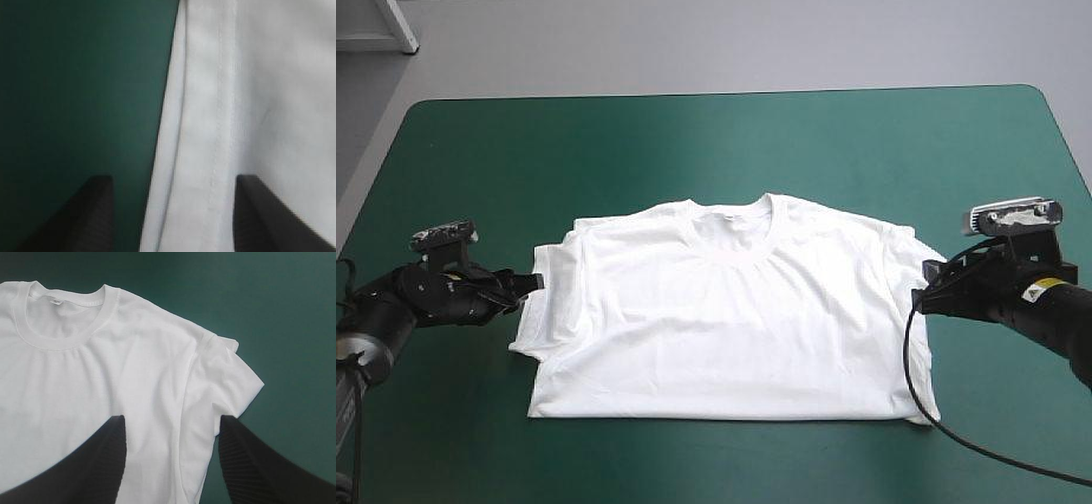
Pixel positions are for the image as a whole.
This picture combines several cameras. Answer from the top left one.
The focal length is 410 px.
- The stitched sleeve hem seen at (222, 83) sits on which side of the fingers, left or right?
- Right
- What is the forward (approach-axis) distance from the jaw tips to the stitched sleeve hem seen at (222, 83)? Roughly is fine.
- ~7 cm
